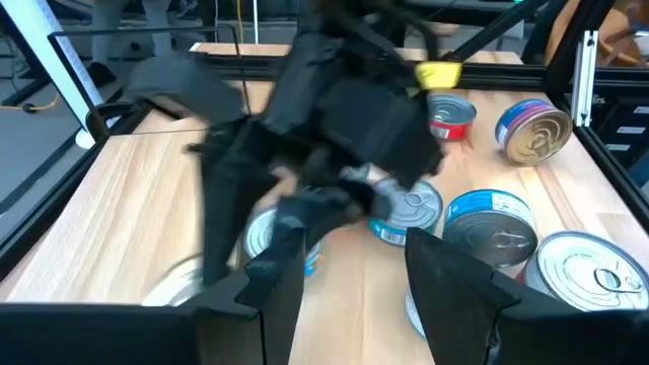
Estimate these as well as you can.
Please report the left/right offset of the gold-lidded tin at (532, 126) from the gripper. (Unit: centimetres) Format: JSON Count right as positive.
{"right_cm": 25.7}
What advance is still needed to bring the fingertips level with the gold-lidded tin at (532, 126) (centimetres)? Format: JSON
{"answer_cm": 33.1}
